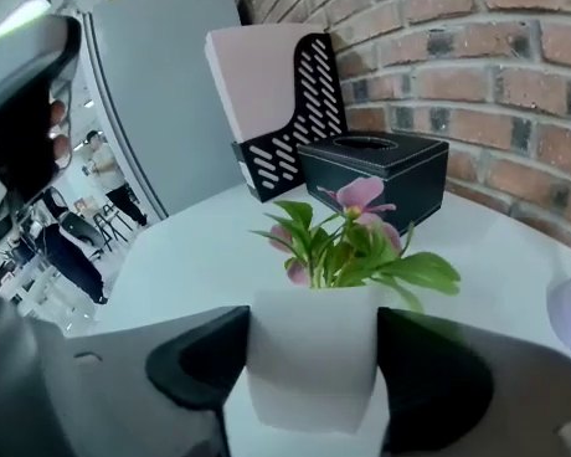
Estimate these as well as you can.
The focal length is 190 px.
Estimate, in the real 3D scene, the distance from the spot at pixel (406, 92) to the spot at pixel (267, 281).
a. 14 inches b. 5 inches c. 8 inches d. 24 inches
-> a
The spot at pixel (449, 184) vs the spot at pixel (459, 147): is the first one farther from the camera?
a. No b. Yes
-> b
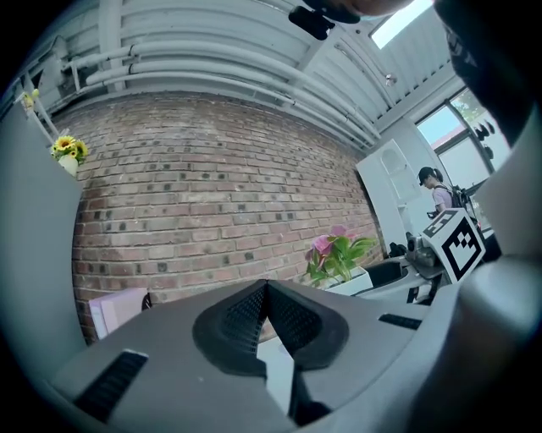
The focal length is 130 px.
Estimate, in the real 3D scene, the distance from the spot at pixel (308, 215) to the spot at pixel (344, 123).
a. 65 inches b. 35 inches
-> a
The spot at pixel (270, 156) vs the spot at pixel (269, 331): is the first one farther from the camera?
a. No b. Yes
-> b
